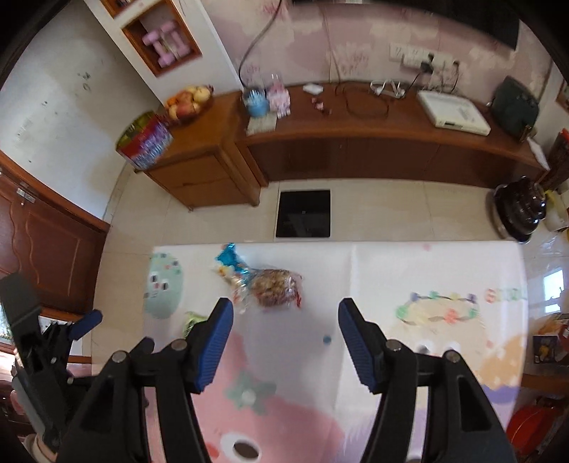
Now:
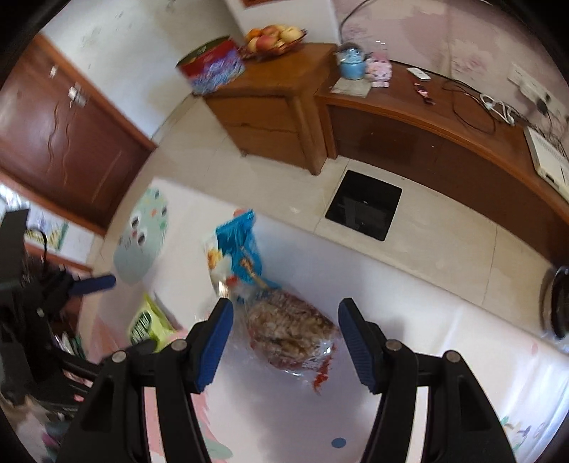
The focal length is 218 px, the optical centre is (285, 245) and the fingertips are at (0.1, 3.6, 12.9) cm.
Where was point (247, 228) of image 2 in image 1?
[233, 251]
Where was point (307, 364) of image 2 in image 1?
[287, 293]
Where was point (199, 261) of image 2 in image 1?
[213, 277]
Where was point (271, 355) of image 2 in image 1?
[270, 298]
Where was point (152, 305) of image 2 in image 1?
[194, 314]
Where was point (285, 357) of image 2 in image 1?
[275, 295]
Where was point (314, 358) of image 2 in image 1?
[288, 288]
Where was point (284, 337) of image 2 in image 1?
[271, 286]
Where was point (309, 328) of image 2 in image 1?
[279, 276]
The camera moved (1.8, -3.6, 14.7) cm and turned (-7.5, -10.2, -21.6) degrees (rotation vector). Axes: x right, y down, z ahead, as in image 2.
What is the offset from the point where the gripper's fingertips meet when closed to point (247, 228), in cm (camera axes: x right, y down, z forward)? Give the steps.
In image 1: (233, 251)
Lens distortion: small
Without the rotation = (233, 251) rotated by (7.5, 10.2, 21.6) degrees = (278, 211)
Disparity in x = 278 - 247 = 31 px
Pixels from centre = 278 - 285 = -7 px
Depth = (focal length · move right - pixels from centre · move ahead) / disparity = (218 · 1.8 - (-7) · 14.7) / 31 = (392.4 - (-102.9)) / 31 = 495.3 / 31 = 16.0 cm
Right of the camera = (x - centre x) · depth / focal length = (247 - 285) · 16.0 / 218 = -2.8 cm
Down from the camera = (y - centre y) · depth / focal length = (228 - 245) · 16.0 / 218 = -1.2 cm
From the fingertips = (right, down, depth) - fingertips = (-2.8, -1.2, 16.0) - (0.1, 3.6, 12.9) = (-2.9, -4.8, 3.1) cm
Is that point where the fingertips would close? no
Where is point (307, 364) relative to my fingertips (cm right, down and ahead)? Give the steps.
In image 1: (287, 293)
Lens distortion: too large to triangulate
Depth by eye ≈ 11.0 cm
Right of the camera ≈ 1.3 cm
Down from the camera ≈ 6.7 cm
From the fingertips = (right, down, depth) - fingertips = (1.3, 6.7, 11.0) - (0.1, 3.6, 12.9) = (1.2, 3.1, -1.9) cm
Is that point where the fingertips would close? no
